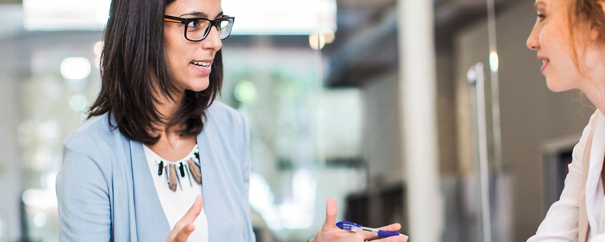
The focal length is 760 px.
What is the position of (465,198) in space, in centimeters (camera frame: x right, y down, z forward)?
(107, 51, 491)

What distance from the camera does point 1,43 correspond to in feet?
16.6

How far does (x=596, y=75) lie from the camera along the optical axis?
1254mm

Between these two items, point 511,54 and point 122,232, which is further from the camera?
point 511,54

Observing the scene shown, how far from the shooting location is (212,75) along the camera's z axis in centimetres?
186

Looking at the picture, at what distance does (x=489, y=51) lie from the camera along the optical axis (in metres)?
4.68

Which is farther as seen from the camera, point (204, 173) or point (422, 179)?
point (422, 179)

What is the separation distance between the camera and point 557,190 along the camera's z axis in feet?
14.0

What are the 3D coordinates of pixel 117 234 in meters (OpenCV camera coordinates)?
(-0.38, 0.23, 1.58)

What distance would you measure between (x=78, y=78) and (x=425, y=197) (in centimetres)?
241

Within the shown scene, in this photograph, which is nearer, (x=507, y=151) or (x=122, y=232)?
(x=122, y=232)

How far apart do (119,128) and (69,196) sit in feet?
0.65

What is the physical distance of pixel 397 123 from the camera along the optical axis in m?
5.06

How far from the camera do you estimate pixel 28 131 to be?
16.6 feet

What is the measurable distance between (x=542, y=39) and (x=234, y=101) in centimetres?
390

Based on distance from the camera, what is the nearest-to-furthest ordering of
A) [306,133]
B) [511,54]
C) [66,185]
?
[66,185] → [511,54] → [306,133]

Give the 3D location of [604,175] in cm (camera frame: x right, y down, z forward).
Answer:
(54, 10, 132)

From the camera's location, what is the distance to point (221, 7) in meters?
1.77

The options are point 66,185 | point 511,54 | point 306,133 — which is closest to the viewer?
point 66,185

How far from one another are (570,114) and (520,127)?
68 cm

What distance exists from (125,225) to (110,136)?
19cm

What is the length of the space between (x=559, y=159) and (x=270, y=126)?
193cm

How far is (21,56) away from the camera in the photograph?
5.09 m
